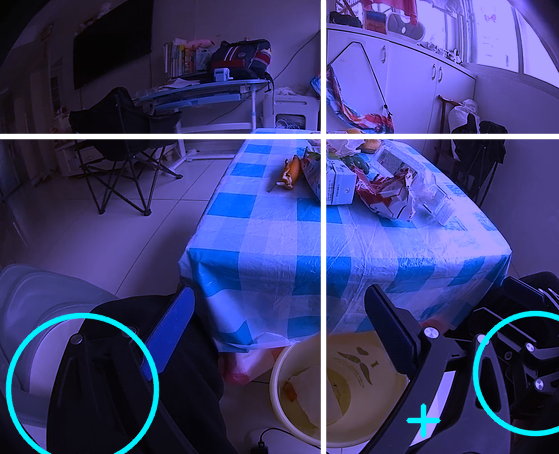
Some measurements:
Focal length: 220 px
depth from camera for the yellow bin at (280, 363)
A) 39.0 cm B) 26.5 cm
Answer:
B
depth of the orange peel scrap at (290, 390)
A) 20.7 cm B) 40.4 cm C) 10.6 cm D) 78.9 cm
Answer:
B
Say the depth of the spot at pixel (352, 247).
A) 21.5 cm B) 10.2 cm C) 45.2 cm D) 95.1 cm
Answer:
A
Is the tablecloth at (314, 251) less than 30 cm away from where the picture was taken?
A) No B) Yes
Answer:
B
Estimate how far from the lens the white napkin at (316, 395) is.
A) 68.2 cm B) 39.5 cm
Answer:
B
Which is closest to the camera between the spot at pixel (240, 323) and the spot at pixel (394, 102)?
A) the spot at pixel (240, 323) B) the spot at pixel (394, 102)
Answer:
A
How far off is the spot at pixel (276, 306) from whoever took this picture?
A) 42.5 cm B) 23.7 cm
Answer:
B
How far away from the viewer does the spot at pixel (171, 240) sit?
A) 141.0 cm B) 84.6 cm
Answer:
B
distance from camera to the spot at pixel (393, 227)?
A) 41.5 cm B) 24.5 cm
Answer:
B
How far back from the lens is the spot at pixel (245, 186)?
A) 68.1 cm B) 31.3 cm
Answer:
B
